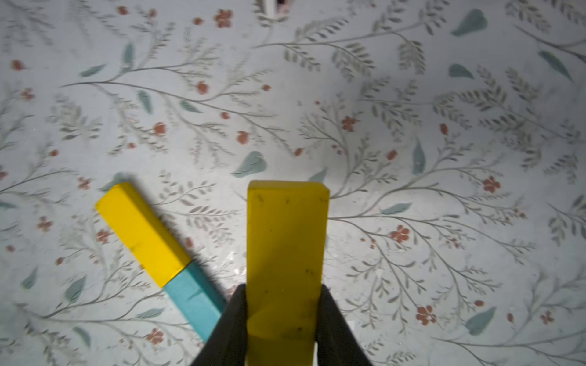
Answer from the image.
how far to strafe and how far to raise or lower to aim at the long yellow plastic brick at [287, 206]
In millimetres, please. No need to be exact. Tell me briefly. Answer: Correction is 0 millimetres to the right and 49 millimetres up.
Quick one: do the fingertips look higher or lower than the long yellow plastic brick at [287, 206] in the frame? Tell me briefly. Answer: The fingertips are lower in the frame.
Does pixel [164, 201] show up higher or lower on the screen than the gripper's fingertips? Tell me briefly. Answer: In the picture, pixel [164, 201] appears higher than the gripper's fingertips.
